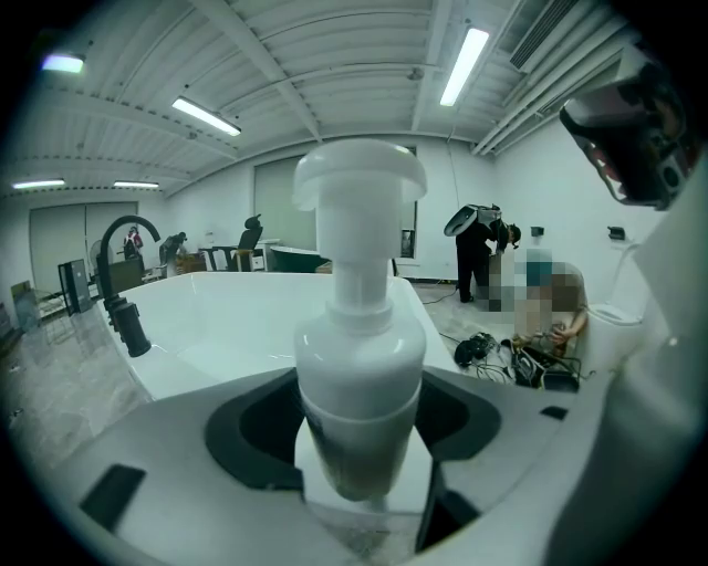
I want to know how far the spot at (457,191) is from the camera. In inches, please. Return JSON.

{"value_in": 98.3}

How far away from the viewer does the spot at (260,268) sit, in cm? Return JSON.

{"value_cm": 287.1}

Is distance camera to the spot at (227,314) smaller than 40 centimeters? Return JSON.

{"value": false}

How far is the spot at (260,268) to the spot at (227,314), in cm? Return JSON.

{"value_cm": 235.3}

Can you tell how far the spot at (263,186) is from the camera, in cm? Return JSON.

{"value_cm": 304.4}

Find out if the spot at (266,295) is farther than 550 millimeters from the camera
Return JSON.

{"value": true}

